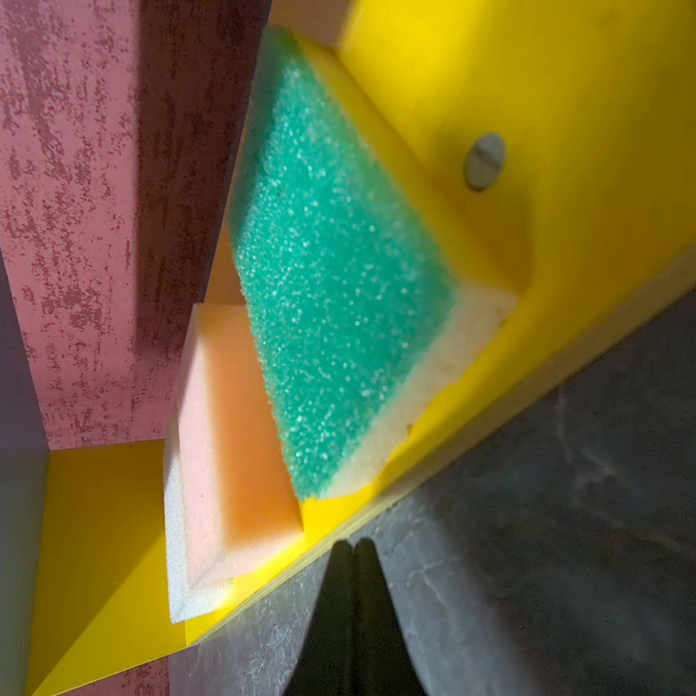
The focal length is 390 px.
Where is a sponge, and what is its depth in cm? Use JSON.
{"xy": [375, 288], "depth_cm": 7.2}
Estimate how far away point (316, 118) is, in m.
0.090
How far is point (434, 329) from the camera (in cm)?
6.3
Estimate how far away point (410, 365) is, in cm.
6.8
